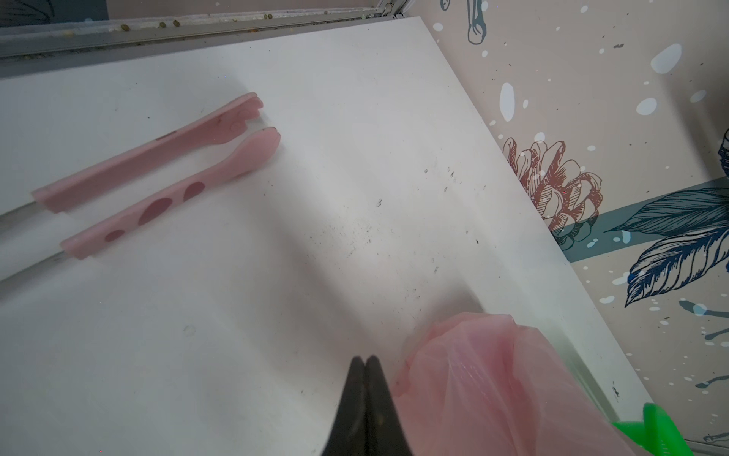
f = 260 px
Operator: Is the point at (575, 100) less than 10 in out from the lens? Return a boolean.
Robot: false
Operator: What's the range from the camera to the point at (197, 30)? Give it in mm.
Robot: approximately 265 mm
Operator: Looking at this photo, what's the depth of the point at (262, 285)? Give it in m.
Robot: approximately 0.180 m
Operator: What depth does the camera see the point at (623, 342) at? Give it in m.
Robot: approximately 0.612 m
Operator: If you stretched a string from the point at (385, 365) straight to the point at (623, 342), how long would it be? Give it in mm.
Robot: approximately 737 mm
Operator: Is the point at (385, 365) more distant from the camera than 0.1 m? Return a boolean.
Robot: true
